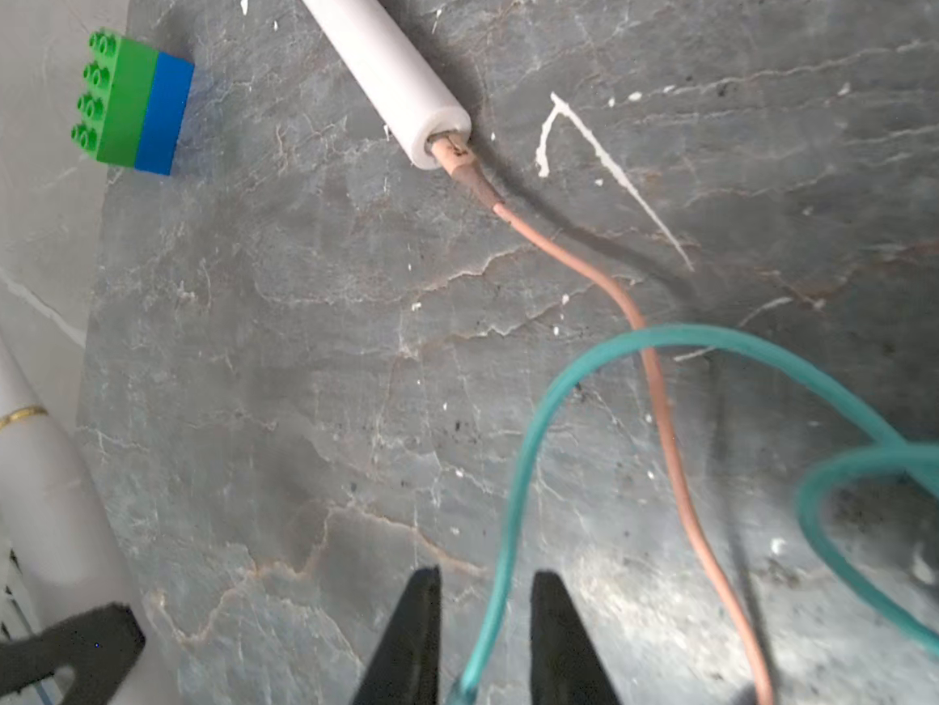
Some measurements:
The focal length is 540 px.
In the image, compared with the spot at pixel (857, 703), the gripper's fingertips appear higher.
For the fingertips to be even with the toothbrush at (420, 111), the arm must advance 12.2 cm.
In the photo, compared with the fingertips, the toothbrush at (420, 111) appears higher.
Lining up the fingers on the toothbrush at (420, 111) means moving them 2.5 cm to the left and 5.6 cm up.
